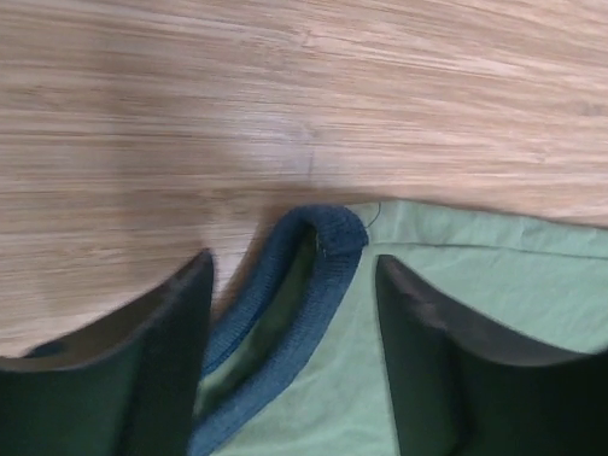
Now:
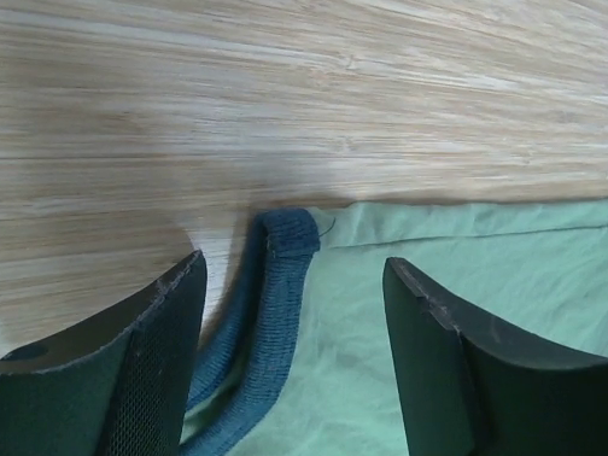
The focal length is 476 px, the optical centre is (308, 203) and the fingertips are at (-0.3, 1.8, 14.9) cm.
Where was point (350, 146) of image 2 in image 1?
[311, 132]
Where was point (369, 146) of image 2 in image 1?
[335, 133]
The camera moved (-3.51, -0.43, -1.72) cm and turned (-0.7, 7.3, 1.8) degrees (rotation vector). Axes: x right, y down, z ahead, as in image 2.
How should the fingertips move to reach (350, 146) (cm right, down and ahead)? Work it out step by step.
In image 1: (311, 132)
Lens distortion: small
Corrected for the turn = (311, 132) rotated by (0.7, -7.3, -1.8) degrees = (248, 126)
Disparity in x = 248 − 350 = -102 px
Pixels from centre = 248 − 308 = -60 px
Depth = (focal length × move right − pixels from centre × move ahead) / disparity = (476 × (-3.51) − (-60) × (-1.72)) / (-102) = (-1670.76 − 103.2) / (-102) = -1773.96 / (-102) = 17.4 cm
Right of the camera = (x − centre x) × depth / focal length = (350 − 308) × 17.4 / 476 = 1.5 cm
Down from the camera = (y − centre y) × depth / focal length = (146 − 203) × 17.4 / 476 = -2.1 cm
Offset = (right, down, depth) − fingertips = (1.5, -2.1, 17.4) − (-0.3, 1.8, 14.9) = (1.8, -3.9, 2.5) cm
Between the fingers? no
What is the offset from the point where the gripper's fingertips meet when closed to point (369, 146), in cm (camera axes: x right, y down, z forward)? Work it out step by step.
In image 1: (335, 133)
Lens distortion: small
Corrected for the turn = (335, 133) rotated by (0.7, -7.3, -1.8) degrees = (272, 127)
Disparity in x = 272 − 369 = -97 px
Pixels from centre = 272 − 308 = -36 px
Depth = (focal length × move right − pixels from centre × move ahead) / disparity = (476 × (-3.51) − (-36) × (-1.72)) / (-97) = (-1670.76 − 61.92) / (-97) = -1732.68 / (-97) = 17.9 cm
Right of the camera = (x − centre x) × depth / focal length = (369 − 308) × 17.9 / 476 = 2.3 cm
Down from the camera = (y − centre y) × depth / focal length = (146 − 203) × 17.9 / 476 = -2.1 cm
Offset = (right, down, depth) − fingertips = (2.3, -2.1, 17.9) − (-0.3, 1.8, 14.9) = (2.6, -3.9, 3.0) cm
Between the fingers? no
